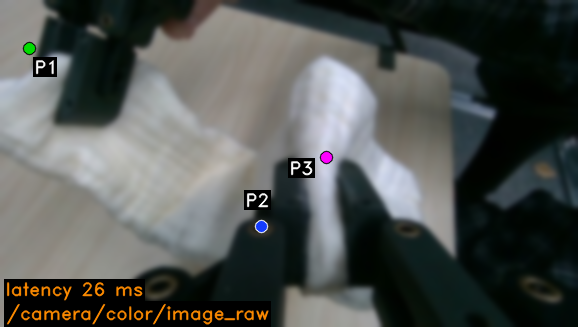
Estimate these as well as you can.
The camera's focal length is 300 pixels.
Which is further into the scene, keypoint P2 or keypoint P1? Keypoint P1.
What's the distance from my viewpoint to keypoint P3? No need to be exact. 0.10 m.
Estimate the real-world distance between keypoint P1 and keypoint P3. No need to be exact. 0.40 m.
